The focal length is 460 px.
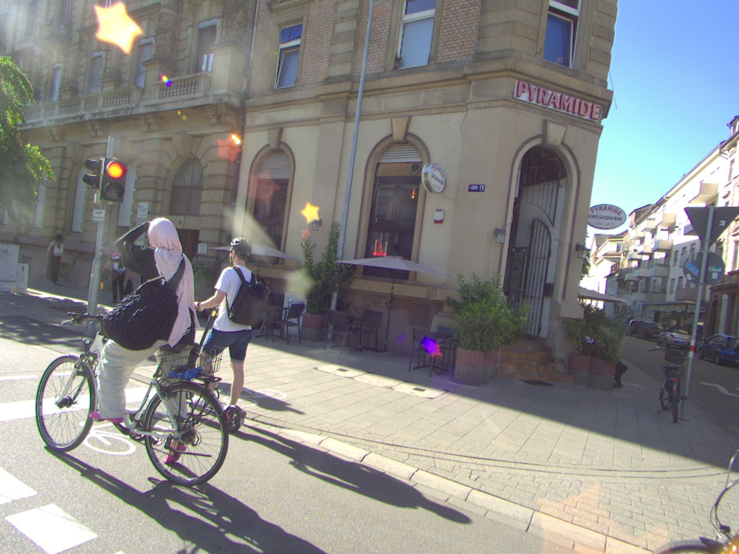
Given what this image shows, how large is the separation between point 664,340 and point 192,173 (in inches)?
1227

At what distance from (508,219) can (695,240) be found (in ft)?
135

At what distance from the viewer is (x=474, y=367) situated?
819 cm

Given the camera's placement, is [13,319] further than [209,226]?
No

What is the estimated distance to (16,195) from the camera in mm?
14092

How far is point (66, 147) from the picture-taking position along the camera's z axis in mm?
18251

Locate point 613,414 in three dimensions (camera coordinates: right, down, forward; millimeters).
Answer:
(4041, 2197, 7677)

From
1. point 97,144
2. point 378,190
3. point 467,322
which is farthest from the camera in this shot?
point 97,144

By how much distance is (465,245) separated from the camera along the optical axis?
10.1 m

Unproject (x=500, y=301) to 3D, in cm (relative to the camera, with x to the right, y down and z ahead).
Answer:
(271, 49, 952)

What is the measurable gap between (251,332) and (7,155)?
13250 mm

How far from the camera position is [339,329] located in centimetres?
1012

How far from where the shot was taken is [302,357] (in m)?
8.80

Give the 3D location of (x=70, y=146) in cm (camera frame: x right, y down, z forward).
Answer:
(-1208, -507, 1809)

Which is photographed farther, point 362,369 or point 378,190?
point 378,190

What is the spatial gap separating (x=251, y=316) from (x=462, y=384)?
189 inches

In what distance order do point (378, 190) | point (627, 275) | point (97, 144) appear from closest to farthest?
point (378, 190) < point (97, 144) < point (627, 275)

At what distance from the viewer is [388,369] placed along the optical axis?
8662mm

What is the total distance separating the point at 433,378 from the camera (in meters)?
8.43

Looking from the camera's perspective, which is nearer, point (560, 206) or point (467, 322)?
point (467, 322)

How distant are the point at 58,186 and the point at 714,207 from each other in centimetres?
2223

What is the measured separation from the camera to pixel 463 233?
33.2 ft

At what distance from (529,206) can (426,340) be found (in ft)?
17.5
